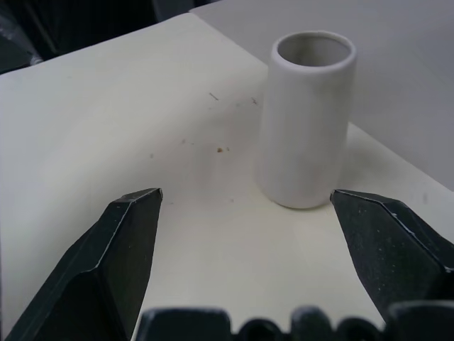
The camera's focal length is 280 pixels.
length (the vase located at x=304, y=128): 0.151 m
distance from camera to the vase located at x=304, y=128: 0.209 m
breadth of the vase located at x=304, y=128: 0.070 m
